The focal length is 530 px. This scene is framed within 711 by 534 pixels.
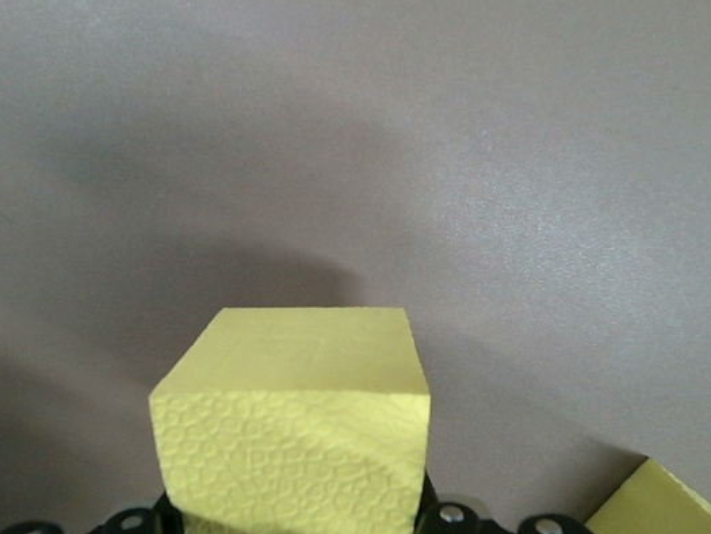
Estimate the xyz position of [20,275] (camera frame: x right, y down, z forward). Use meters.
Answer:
(-0.140, 0.004, 0.214)

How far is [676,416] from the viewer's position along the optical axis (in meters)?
0.22

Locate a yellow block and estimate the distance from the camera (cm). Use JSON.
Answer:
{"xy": [295, 453], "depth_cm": 11.2}

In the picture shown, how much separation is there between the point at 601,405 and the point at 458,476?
0.07 metres

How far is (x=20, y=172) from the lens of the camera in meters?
0.21

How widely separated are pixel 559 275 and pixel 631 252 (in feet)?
0.10

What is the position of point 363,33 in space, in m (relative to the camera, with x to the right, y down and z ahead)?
(0.003, -0.087, 0.196)

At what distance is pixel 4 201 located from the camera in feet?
0.69

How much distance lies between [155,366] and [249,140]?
0.336 feet

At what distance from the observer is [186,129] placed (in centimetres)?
20.3

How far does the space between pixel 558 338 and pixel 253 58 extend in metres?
0.16

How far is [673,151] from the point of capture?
0.659 ft

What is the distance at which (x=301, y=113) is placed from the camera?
0.20 meters

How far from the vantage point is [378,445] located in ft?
0.37

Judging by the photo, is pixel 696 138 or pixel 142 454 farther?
pixel 142 454

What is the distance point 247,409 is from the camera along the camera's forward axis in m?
0.11
